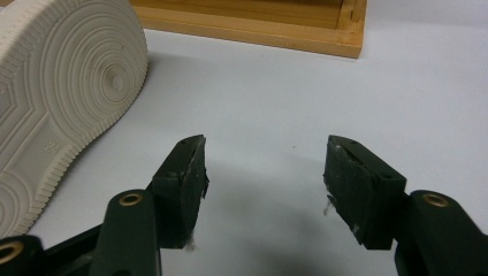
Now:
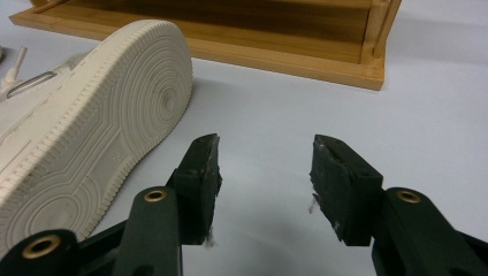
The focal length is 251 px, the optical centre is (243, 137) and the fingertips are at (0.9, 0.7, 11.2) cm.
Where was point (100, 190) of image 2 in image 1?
[30, 185]
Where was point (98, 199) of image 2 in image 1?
[28, 196]
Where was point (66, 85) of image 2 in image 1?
out of view
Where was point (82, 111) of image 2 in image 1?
out of view
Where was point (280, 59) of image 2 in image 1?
[248, 27]
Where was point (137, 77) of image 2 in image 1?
[62, 50]
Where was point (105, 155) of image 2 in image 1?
[30, 146]
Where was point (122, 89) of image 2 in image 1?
[41, 64]
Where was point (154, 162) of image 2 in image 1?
[106, 149]
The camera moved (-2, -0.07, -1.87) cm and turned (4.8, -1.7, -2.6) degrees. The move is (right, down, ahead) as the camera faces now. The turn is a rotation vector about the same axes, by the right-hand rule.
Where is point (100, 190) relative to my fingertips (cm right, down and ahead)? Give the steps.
Same point in image 1: (30, 185)
Lens distortion: small
Corrected for the turn = (30, 185) rotated by (-4.8, 1.7, 2.6) degrees = (36, 196)
Shift in x = 36 − 100 = -64 px
Pixels from centre = 36 − 243 = -207 px
Depth = (focal length × move right − pixels from centre × move ahead) ÷ shift = (251 × (-2) − (-207) × (-1.87)) ÷ (-64) = (-502 − 387.09) ÷ (-64) = -889.09 ÷ (-64) = 13.9 cm
Right of the camera = (x − centre x) × depth ÷ focal length = (100 − 243) × 13.9 ÷ 251 = -7.9 cm
Down from the camera = (y − centre y) × depth ÷ focal length = (190 − 137) × 13.9 ÷ 251 = 2.9 cm
Offset = (right, down, depth) − fingertips = (-7.9, 2.9, 13.9) − (0.9, 0.7, 11.2) = (-8.8, 2.2, 2.7) cm
Between the fingers? no
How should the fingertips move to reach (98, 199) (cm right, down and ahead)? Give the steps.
Same point in image 1: (28, 196)
Lens distortion: small
Corrected for the turn = (28, 196) rotated by (-4.8, 1.7, 2.6) degrees = (33, 207)
Shift in x = 33 − 98 = -65 px
Pixels from centre = 33 − 243 = -210 px
Depth = (focal length × move right − pixels from centre × move ahead) ÷ shift = (251 × (-2) − (-210) × (-1.87)) ÷ (-65) = (-502 − 392.7) ÷ (-65) = -894.7 ÷ (-65) = 13.8 cm
Right of the camera = (x − centre x) × depth ÷ focal length = (98 − 243) × 13.8 ÷ 251 = -8.0 cm
Down from the camera = (y − centre y) × depth ÷ focal length = (199 − 137) × 13.8 ÷ 251 = 3.4 cm
Offset = (right, down, depth) − fingertips = (-8.0, 3.4, 13.8) − (0.9, 0.7, 11.2) = (-8.9, 2.7, 2.6) cm
Between the fingers? no
